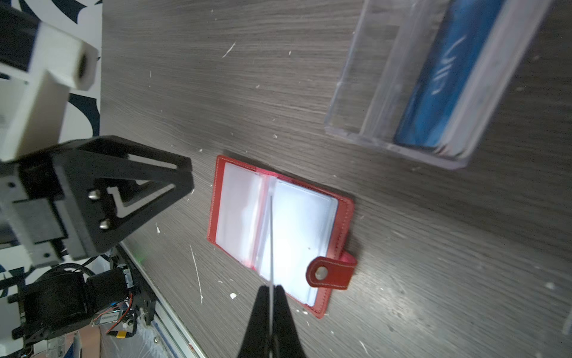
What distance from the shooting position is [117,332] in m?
0.367

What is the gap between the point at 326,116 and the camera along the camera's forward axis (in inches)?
6.50

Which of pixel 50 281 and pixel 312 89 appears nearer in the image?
pixel 312 89

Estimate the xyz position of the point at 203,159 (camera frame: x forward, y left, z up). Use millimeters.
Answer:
(263, 93, 26)

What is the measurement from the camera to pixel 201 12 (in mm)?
246

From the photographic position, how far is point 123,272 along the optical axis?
409mm

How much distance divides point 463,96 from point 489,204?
0.258 ft

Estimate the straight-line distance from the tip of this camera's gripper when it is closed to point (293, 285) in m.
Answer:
0.100

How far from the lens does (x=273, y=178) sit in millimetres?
195

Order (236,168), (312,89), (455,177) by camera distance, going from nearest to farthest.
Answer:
(455,177), (312,89), (236,168)

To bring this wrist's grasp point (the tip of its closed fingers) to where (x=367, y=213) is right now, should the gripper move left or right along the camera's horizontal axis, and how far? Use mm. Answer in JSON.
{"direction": "right", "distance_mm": 72}

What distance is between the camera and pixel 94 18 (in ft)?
1.530

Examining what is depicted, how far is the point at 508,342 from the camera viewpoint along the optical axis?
0.113 meters

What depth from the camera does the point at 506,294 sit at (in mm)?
112

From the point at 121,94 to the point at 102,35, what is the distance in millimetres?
161

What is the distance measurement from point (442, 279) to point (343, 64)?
15.6cm

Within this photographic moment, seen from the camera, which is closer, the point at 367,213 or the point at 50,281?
the point at 367,213

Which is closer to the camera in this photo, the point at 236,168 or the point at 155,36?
the point at 236,168

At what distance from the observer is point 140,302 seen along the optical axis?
383 millimetres

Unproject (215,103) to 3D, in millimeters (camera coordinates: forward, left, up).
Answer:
(242, 71, 88)

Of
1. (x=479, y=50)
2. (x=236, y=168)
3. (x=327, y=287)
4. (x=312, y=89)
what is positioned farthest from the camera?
(x=236, y=168)

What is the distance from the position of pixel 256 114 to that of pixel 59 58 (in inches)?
5.64

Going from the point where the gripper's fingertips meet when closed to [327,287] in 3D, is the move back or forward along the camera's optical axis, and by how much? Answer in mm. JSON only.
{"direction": "forward", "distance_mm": 50}

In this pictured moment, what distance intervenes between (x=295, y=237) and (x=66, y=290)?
399 mm

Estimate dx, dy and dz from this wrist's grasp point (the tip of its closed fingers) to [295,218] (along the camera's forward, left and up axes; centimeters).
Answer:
(8.7, -1.9, 1.9)

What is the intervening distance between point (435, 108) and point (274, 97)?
0.136 m

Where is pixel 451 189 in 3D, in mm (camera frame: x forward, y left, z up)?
(123, -109, -5)
